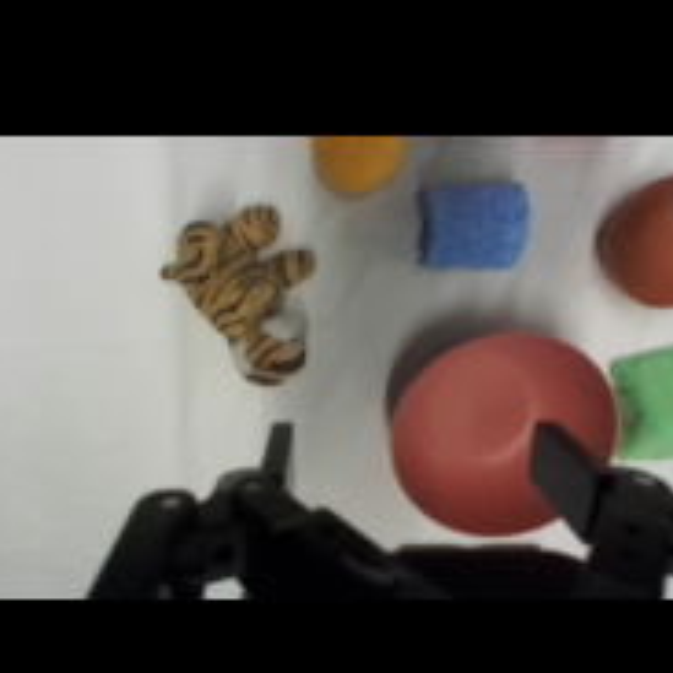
**Checking: how far is the bowl seen at (498, 432) from my camera right now? Roughly is fine.**
16 inches

**Distance of the spot at pixel (619, 479) from the lens? Roughly is fine.**
4 inches

**distance from camera to the red fruit seen at (671, 240)? Roughly is fine.**
12 inches

**Depth of the spot at pixel (593, 266) from the viewer? Roughly is fine.**
15 inches

**depth of the tiger seen at (244, 292)
Roughly is fine.**
12 inches

**between the spot at pixel (97, 494) and the spot at pixel (251, 163) which is further from camera**
the spot at pixel (97, 494)

**Work out how far the spot at pixel (148, 222) is from the camera's viewpoint. Roughly is fine.**
15 inches

**If I drew a straight line from the spot at pixel (255, 446) to the tiger seen at (244, 292), how long would it be? Roughly is fine.**
7 inches

